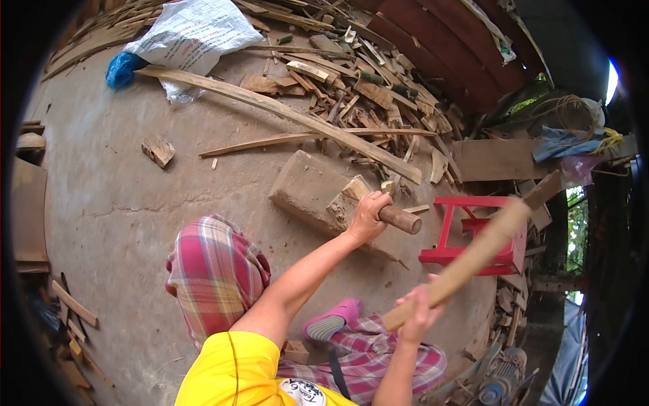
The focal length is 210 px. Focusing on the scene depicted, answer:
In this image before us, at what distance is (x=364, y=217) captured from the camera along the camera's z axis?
1.371 ft

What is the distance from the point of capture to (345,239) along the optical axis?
41.5 centimetres

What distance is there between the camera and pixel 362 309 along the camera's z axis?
0.755m

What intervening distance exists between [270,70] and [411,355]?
105.4 centimetres

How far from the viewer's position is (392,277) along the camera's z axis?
2.750 ft

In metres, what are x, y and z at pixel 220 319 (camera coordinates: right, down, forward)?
(-0.138, 0.142, 0.211)

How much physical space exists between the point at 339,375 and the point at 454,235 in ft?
3.736

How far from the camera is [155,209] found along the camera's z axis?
0.478 m

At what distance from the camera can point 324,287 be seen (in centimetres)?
69.9

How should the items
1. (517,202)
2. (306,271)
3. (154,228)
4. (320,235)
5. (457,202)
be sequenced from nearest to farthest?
(517,202) < (306,271) < (154,228) < (320,235) < (457,202)

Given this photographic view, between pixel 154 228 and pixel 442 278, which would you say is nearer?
pixel 442 278

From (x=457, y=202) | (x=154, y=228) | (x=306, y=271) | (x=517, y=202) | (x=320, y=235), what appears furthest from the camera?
(x=457, y=202)

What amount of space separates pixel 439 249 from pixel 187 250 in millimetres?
934

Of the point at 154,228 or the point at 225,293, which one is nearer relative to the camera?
the point at 225,293

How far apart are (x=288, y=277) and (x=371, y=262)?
1.760 ft

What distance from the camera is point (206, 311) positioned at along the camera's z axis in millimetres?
196

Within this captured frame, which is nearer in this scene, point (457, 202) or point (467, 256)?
point (467, 256)

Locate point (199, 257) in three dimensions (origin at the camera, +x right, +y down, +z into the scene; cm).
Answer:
(-14.0, 5.4, 19.0)

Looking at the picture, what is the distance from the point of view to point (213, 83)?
1.801ft

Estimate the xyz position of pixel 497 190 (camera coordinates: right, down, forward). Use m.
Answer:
(1.311, -0.137, 1.212)

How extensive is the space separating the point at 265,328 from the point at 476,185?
152.5cm

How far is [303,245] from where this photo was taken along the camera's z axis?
68.6 centimetres

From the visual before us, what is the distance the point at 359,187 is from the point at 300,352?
506mm
